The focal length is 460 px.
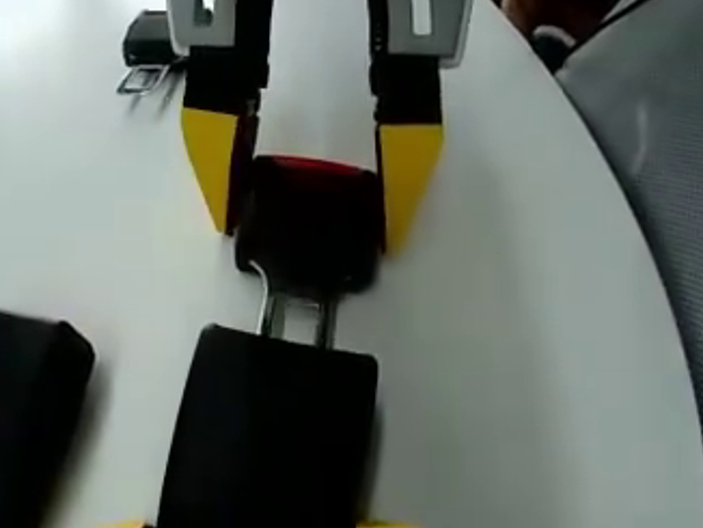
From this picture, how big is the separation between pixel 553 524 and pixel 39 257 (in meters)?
0.22

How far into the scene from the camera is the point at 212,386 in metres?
0.10

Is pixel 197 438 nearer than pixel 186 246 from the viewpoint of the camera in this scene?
Yes

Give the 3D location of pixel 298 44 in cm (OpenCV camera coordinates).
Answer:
(-2.6, -13.8, 26.1)

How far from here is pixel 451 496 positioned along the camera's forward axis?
0.425 feet

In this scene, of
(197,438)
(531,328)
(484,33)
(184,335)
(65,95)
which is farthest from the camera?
(484,33)

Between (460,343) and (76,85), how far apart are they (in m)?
0.24

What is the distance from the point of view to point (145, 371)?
13.3 cm

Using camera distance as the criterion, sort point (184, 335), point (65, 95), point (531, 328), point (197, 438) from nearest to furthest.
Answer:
point (197, 438) < point (184, 335) < point (531, 328) < point (65, 95)

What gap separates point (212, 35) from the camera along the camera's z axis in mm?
135

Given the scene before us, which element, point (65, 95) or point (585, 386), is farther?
point (65, 95)

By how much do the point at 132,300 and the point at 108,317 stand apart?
1.1 cm

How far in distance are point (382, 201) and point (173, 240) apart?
3.12 inches

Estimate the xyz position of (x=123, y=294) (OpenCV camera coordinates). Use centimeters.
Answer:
(-8.0, 1.0, 14.7)

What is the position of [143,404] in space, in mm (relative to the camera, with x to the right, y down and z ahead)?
(-64, 44, 127)

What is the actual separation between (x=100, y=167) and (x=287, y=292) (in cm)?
10.7

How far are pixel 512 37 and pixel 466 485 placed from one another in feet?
1.11

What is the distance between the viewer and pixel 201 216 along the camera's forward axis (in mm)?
172

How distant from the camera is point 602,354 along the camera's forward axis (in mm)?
172

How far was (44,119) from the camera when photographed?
193mm

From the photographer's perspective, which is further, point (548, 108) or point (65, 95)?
point (548, 108)

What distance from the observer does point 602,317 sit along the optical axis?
0.18m

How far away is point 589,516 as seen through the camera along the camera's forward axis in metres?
0.13
